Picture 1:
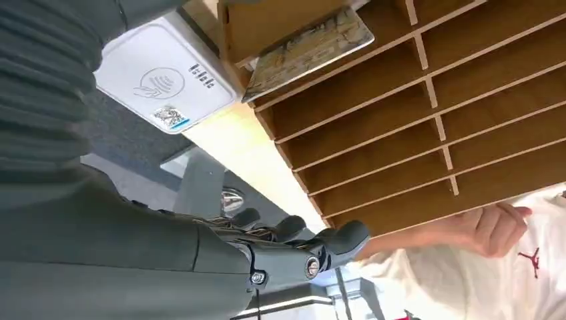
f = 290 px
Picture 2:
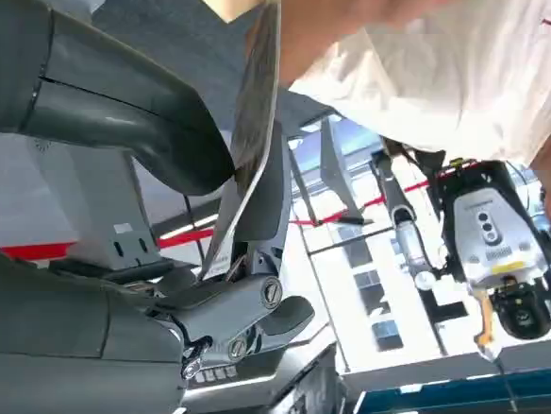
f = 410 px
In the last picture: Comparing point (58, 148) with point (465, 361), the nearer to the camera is point (58, 148).
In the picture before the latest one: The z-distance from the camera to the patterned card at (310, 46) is 0.128 m.
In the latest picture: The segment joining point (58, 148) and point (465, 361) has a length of 5.345 m.
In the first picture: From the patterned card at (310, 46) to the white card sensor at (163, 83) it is 0.128 m.
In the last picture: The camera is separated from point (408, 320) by 5.897 m.
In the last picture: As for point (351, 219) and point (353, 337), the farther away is point (353, 337).
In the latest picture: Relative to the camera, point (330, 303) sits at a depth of 6.219 m.
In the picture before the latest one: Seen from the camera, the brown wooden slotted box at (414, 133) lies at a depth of 0.198 m.
